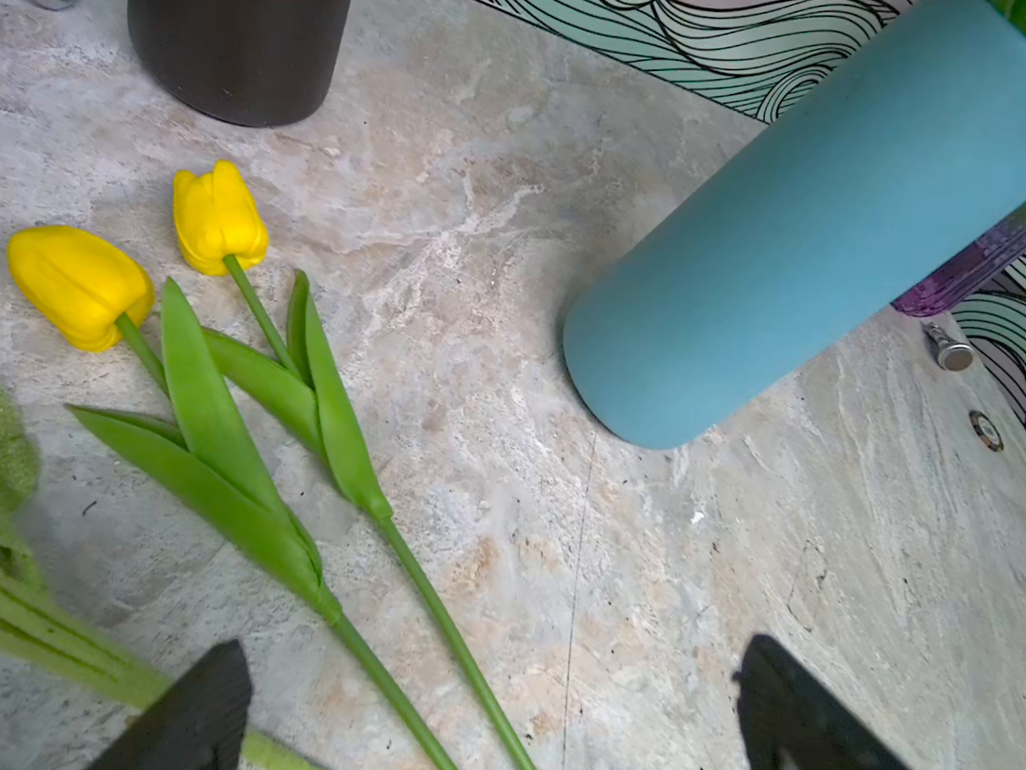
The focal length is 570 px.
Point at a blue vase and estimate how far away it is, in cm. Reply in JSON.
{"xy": [940, 126], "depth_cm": 18.7}
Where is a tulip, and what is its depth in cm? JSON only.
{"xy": [77, 278], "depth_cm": 19.6}
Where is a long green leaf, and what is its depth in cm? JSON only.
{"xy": [201, 401], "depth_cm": 20.1}
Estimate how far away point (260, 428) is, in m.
0.23
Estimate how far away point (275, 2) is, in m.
0.26
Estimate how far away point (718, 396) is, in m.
0.28
